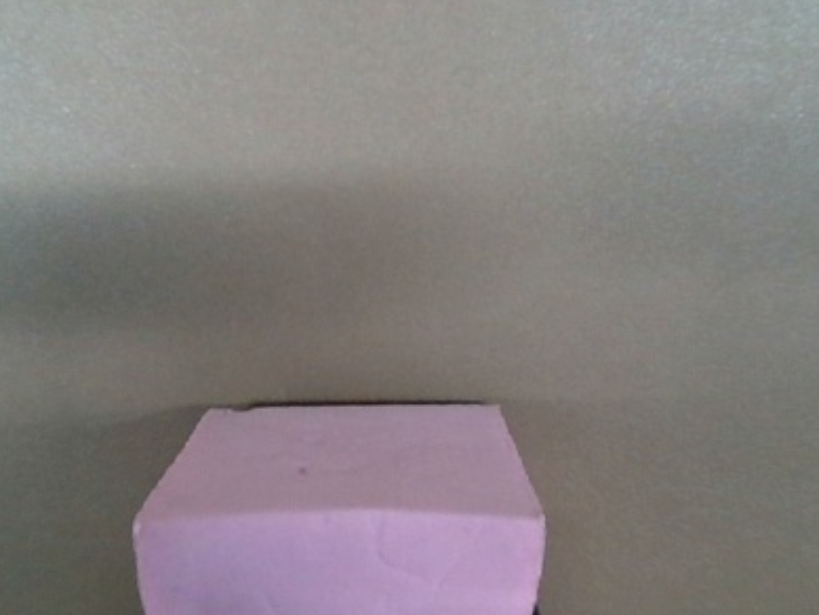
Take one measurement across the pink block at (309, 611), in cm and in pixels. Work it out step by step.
Real size ~ 5.8 cm
Endpoints: (147, 614), (532, 609)
Size in pixels = sqrt((532 - 147)**2 + (614 - 609)**2) = 385 px
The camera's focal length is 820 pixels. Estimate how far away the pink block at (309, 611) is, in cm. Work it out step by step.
Depth = focal length * real size / size in pixels = 820 * 5.8 / 385 = 12.4 cm
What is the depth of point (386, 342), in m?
0.181
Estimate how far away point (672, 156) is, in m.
0.168
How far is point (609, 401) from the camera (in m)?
0.181
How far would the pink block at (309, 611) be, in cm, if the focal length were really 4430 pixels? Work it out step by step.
Depth = focal length * real size / size in pixels = 4430 * 5.8 / 385 = 66.7 cm
